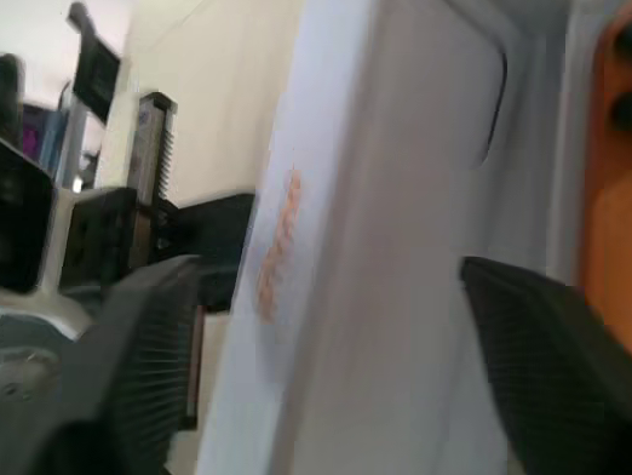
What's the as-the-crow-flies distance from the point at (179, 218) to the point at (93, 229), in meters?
0.028 meters
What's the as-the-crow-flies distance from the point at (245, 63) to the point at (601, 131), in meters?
0.260 meters
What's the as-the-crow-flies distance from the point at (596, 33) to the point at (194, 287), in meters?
0.135 meters
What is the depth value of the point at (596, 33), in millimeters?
140 millimeters
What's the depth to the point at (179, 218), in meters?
0.163 meters
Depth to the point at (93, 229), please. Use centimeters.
15.2 centimeters
